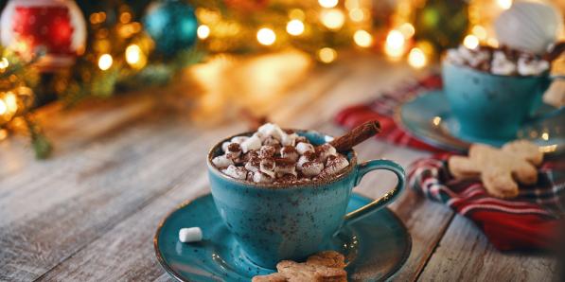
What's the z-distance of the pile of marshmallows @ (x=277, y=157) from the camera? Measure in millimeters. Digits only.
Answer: 552
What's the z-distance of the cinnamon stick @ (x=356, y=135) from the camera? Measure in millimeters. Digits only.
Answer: 564
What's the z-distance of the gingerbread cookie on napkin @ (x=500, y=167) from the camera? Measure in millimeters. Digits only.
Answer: 670
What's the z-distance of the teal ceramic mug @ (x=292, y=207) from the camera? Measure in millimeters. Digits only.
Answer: 528
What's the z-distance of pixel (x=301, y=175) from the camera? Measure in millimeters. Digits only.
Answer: 542
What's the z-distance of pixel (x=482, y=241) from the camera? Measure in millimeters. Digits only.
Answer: 623
